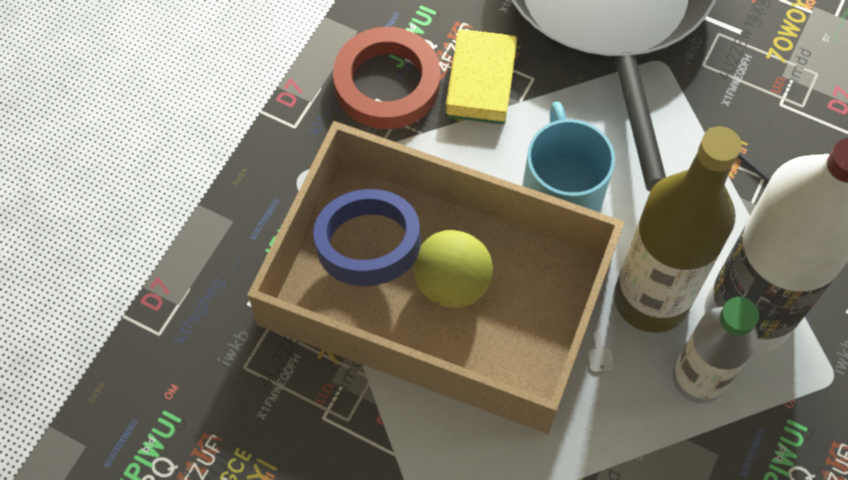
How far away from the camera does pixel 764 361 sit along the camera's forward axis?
1150 mm

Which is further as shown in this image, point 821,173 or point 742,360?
point 742,360

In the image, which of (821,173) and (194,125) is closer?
(821,173)

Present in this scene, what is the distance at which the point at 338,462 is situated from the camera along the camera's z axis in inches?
43.58

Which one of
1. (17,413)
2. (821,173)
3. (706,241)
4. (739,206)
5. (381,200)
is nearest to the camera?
(821,173)

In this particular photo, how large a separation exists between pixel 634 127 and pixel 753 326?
11.14 inches

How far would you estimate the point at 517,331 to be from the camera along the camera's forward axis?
1.160 metres

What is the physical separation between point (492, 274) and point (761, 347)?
267 millimetres

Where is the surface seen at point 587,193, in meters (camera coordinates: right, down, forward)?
(0.157, -0.045, 1.144)

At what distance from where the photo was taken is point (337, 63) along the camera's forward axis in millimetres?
1268

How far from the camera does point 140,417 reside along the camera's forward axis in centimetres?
112.5

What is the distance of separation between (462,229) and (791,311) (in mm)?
332

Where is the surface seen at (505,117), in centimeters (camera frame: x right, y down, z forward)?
(8.5, -12.8, 125.1)

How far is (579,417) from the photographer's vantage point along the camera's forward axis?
1.126m

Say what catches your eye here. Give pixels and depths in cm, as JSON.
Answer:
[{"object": "key", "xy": [600, 356], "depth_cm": 114.9}, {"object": "sponge", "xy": [481, 77], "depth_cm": 125.9}]

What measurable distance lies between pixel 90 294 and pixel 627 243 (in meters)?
0.988

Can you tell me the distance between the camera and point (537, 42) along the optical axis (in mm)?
1309

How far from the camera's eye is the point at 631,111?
3.965ft
